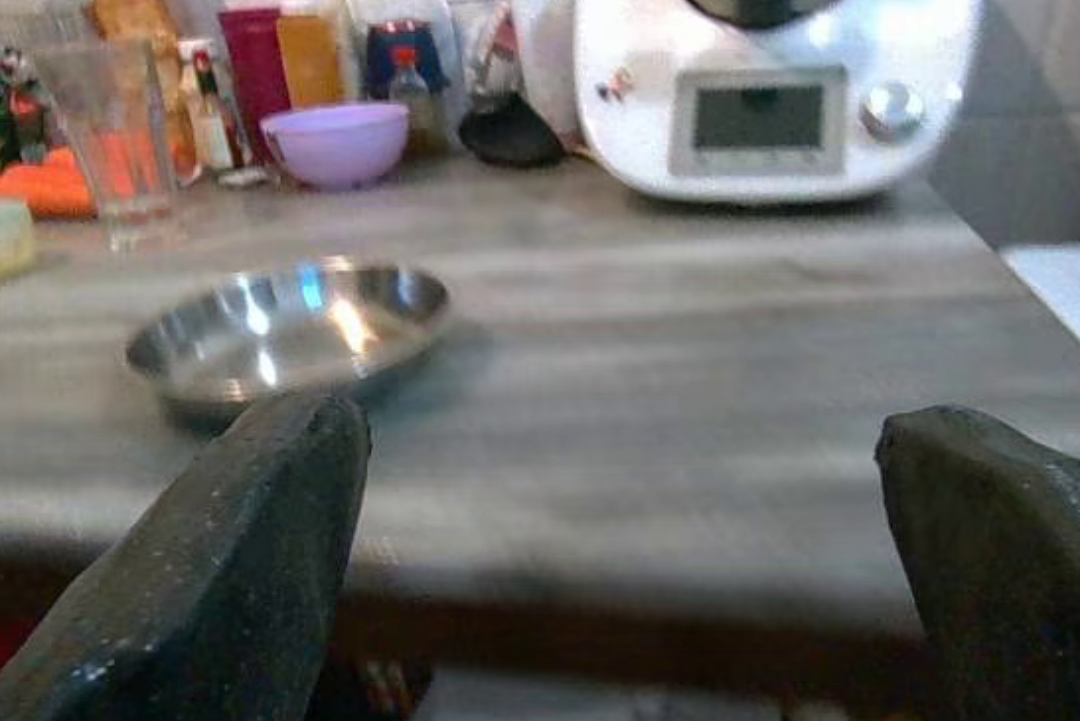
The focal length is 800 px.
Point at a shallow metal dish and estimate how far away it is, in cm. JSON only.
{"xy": [330, 319], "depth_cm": 42.1}
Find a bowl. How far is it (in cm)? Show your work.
Pixel: (344, 145)
Edges: (272, 155), (405, 139)
Apparent span = sqrt((405 - 272)^2 + (155 - 139)^2) = 134 px
Actual span ≈ 12.2 cm
Depth = focal length * actual span / apparent span = 800 * 12.2 / 134 = 72.8 cm
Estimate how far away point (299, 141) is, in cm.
71.4
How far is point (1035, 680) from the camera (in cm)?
7.1
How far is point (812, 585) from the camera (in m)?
0.24
